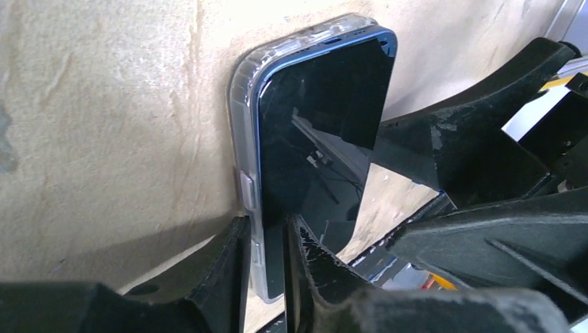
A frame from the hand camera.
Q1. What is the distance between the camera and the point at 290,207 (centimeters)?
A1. 15.5

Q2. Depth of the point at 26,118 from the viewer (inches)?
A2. 2.9

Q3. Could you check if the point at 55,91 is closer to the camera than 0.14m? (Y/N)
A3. Y

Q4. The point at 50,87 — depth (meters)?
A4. 0.074

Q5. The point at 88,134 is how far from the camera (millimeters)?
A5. 85

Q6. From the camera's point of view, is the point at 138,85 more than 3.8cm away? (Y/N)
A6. Y

